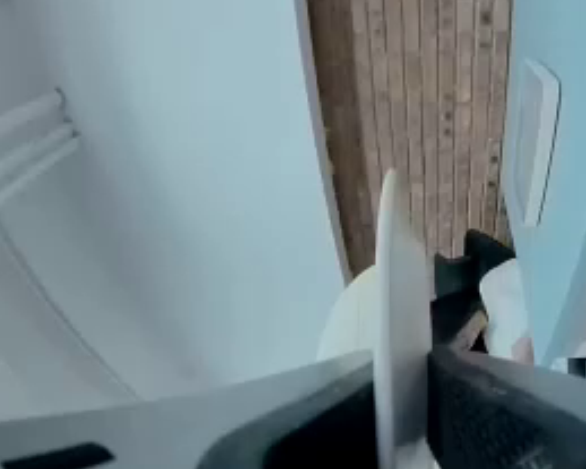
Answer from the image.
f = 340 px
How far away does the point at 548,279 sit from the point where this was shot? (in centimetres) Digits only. 50.0
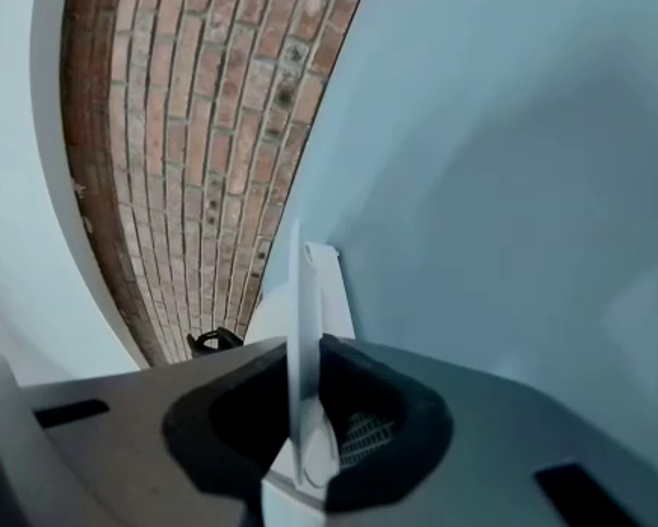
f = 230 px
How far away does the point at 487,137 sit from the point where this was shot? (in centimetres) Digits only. 8.8
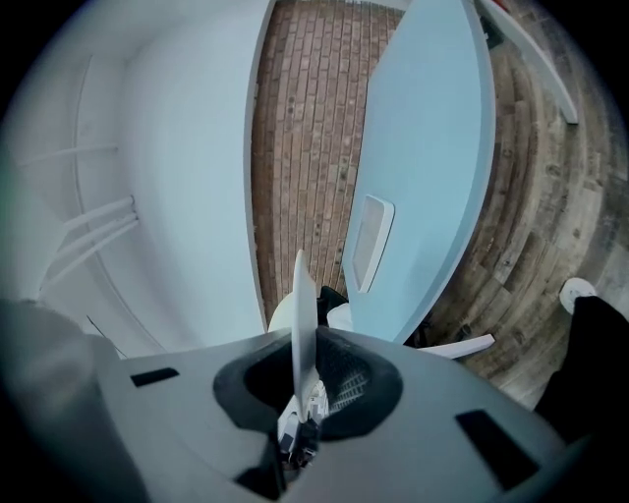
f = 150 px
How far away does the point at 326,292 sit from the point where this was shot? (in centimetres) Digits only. 100.2
